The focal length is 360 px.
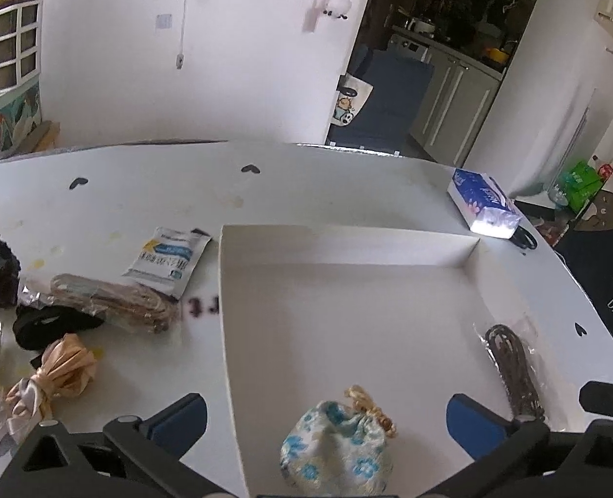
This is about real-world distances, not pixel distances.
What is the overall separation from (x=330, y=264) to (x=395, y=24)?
3.324 m

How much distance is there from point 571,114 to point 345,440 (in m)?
2.009

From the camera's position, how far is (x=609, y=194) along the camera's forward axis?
121.7cm

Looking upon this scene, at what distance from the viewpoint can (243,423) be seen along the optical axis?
0.811 feet

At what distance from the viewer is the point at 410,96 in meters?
1.453

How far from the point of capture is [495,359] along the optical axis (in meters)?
0.323

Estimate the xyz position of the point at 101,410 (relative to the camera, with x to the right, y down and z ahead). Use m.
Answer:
(-0.163, 0.117, 0.230)

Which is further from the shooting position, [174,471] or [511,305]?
[511,305]

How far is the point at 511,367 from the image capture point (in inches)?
12.25

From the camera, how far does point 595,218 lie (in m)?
1.296

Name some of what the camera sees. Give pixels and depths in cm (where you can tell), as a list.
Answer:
- floral blue-and-cream drawstring pouch (337, 444): 20.6 cm
- gold satin scrunchie (60, 371): 21.6 cm
- white tray (342, 237): 38.3 cm
- bagged beige cord (108, 298)
- printed sachet (169, 259): 34.9 cm
- black band (50, 327)

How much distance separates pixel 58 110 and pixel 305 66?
948 mm

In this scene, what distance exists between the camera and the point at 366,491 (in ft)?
0.585

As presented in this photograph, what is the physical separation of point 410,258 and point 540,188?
5.849 feet

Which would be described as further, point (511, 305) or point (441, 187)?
point (441, 187)

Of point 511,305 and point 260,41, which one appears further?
point 260,41

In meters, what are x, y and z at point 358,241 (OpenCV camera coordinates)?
(0.056, -0.008, 0.391)

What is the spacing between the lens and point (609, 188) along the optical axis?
1.219 metres
